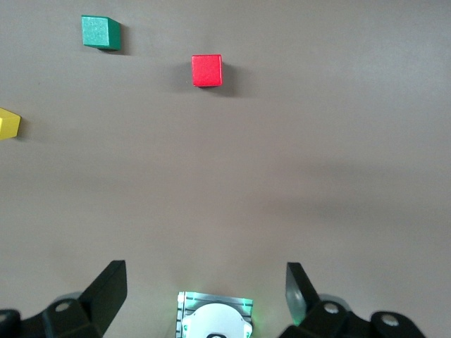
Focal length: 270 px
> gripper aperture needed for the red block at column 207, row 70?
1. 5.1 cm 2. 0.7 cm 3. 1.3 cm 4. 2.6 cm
1
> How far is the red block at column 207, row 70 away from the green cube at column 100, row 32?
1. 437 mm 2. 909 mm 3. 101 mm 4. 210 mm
4
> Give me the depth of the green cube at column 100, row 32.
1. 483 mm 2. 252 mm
1
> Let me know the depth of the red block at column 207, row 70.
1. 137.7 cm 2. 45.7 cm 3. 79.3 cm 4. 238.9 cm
2
